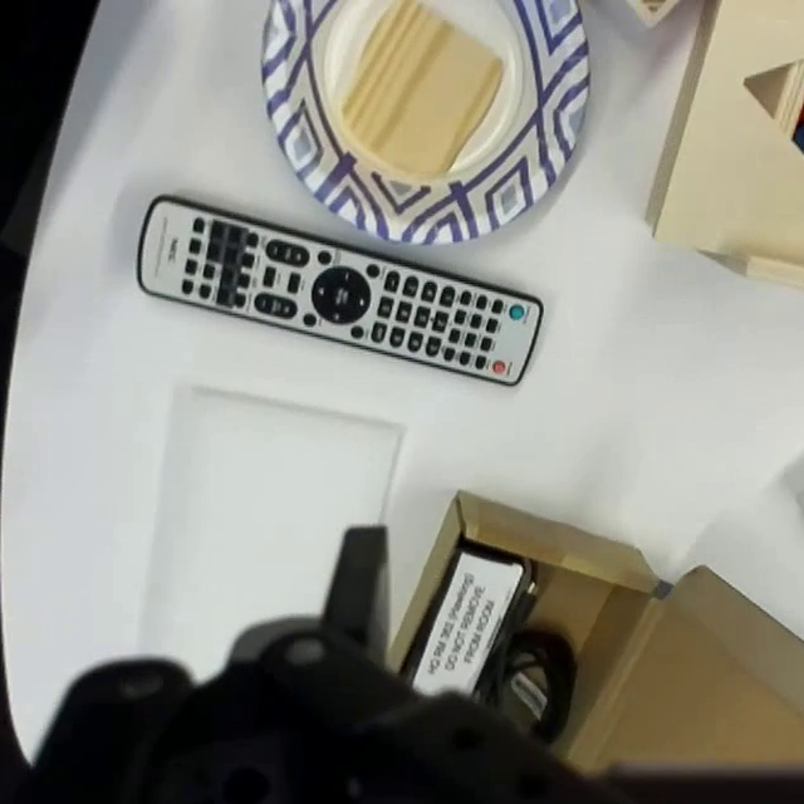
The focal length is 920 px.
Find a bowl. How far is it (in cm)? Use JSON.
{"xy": [486, 202], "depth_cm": 45.1}
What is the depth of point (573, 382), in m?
0.52
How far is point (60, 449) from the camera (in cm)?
50.6
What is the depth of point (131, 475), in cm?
51.6
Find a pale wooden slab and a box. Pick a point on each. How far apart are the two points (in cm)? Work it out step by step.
Pale wooden slab: at (420, 96), depth: about 44.9 cm
Box: at (730, 175), depth: about 35.8 cm
Offset across the image: about 14.1 cm
Depth offset = 44.9 - 35.8 = 9.1 cm
Distance = sqrt(offset across the image^2 + depth offset^2) = sqrt(14.1^2 + 9.1^2) = 16.8 cm
